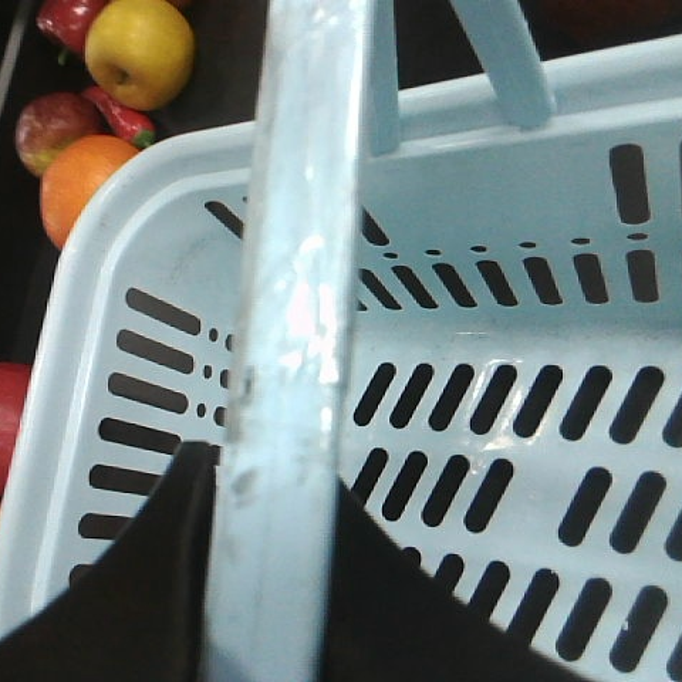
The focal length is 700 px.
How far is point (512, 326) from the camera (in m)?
0.299
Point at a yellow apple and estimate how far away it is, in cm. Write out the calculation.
Location: (141, 46)
Edges: (85, 55), (193, 55)
Size in pixels = 193 − 85 = 108 px
Actual size ≈ 7.8 cm
Distance from the camera = focal length × actual size ÷ size in pixels = 700 × 7.8 ÷ 108 = 50.6 cm
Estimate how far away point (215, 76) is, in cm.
53.0
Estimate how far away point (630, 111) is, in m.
0.171
